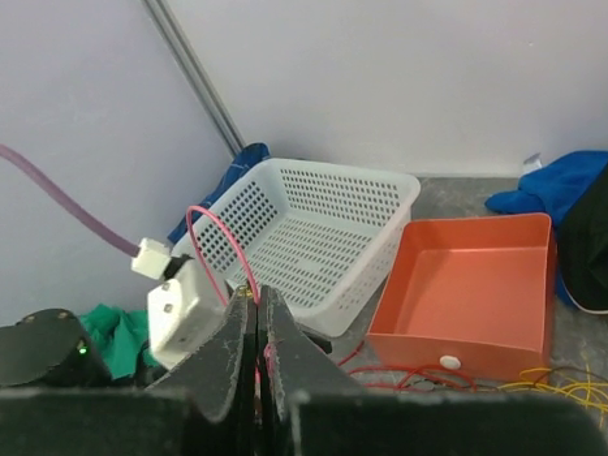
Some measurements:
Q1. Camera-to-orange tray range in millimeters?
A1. 645

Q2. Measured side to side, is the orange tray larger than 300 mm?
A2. nope

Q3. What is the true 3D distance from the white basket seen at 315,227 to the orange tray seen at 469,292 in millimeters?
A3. 304

